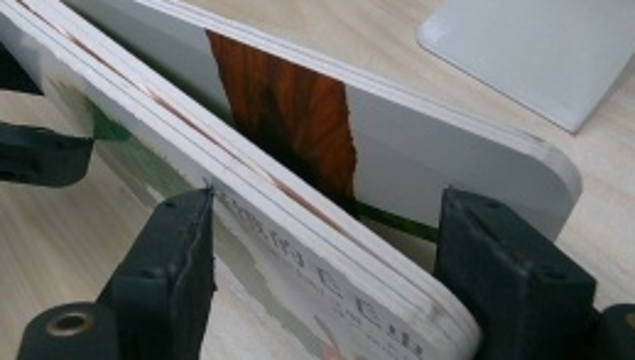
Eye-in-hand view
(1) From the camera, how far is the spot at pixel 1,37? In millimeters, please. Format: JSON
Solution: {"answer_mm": 191}
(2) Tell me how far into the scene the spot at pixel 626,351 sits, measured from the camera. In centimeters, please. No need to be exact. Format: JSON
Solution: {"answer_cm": 7}
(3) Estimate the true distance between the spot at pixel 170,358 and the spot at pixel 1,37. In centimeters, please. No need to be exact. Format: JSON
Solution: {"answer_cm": 17}
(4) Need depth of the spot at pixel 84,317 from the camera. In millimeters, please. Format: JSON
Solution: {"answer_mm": 65}
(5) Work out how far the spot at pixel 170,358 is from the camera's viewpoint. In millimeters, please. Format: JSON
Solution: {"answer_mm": 70}
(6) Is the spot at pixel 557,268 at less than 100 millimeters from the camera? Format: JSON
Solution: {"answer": true}
